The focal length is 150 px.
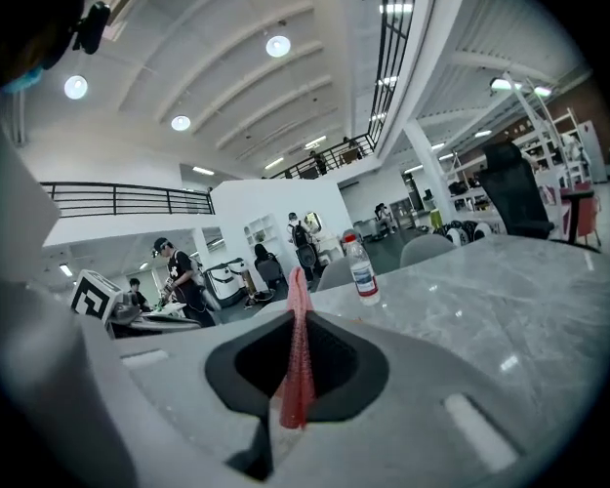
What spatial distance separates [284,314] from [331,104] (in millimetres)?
6620

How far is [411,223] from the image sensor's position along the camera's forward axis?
4.354 metres

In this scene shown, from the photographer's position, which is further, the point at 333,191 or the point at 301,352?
the point at 333,191

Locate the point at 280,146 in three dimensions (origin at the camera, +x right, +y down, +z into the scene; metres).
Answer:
(-0.997, -3.984, 5.328)

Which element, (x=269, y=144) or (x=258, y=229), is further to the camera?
(x=269, y=144)

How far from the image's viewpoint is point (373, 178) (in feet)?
15.060

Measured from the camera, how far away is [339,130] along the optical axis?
15.478 feet

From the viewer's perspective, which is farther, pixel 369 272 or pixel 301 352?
pixel 369 272

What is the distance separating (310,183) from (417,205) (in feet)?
12.467

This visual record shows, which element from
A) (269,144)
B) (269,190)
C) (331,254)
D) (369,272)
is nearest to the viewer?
(369,272)

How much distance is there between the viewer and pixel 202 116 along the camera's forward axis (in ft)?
10.779

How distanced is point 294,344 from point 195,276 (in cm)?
210.9

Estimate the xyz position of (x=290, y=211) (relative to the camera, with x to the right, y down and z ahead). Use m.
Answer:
(-0.370, -0.826, 3.651)

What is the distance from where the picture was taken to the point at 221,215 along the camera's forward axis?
4183 mm

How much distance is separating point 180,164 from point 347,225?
559.8cm

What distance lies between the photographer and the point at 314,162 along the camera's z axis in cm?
471.4

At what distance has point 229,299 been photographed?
3.351m

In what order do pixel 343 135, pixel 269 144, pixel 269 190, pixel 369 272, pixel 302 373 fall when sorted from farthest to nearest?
pixel 269 144 > pixel 343 135 > pixel 269 190 > pixel 369 272 > pixel 302 373

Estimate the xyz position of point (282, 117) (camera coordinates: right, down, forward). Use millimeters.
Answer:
(-816, -4641, 4356)

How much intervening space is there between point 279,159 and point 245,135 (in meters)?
1.689

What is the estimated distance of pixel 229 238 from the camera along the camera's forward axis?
4.118 m

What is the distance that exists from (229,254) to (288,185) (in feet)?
8.606

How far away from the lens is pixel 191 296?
1.524 metres
